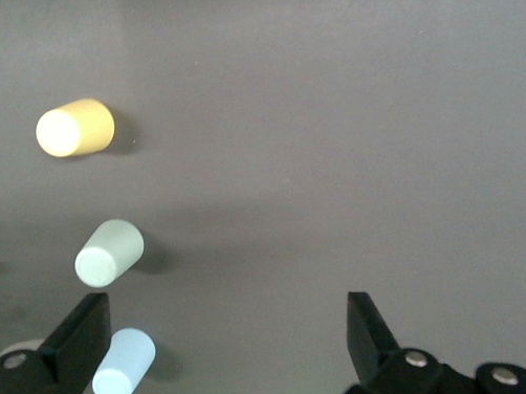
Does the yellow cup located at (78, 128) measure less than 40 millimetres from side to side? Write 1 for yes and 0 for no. 0
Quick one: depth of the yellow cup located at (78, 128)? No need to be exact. 20 inches
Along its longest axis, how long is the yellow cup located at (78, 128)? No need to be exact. 4 inches
